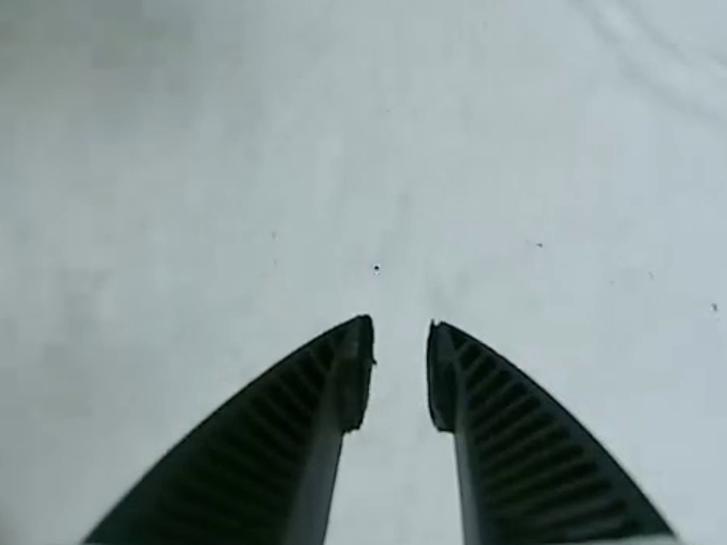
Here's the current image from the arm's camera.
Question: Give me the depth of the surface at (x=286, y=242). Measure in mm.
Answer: roughly 213 mm

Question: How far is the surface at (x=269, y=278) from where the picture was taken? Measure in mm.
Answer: roughly 214 mm

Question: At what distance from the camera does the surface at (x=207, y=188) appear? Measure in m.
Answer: roughly 0.210 m

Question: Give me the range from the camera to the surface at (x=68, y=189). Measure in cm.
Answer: roughly 20.5 cm

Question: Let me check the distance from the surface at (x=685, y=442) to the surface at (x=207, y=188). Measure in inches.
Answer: roughly 7.1 in

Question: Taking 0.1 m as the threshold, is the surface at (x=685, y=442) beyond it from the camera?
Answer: yes

